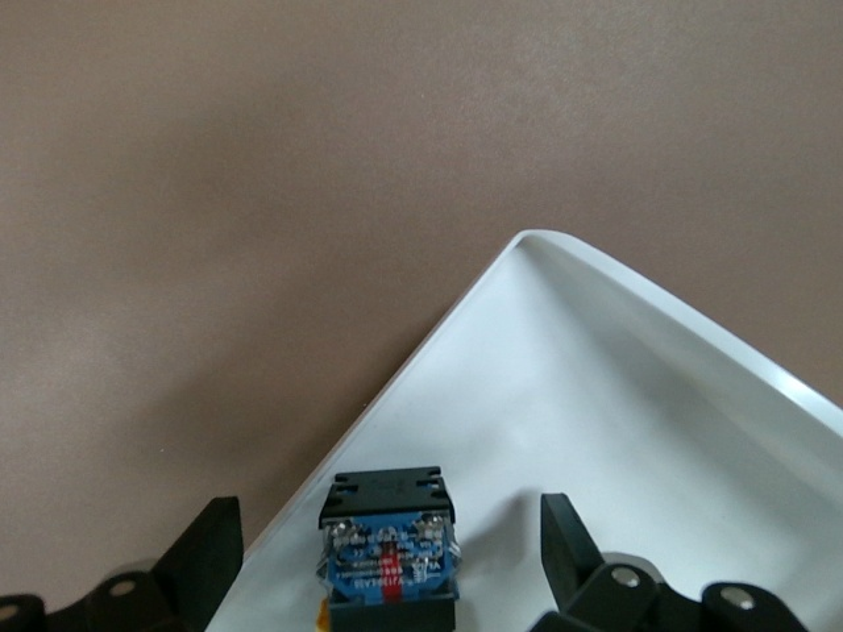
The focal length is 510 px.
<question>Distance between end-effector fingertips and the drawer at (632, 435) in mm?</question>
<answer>85 mm</answer>
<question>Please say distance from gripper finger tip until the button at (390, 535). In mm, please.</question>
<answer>34 mm</answer>
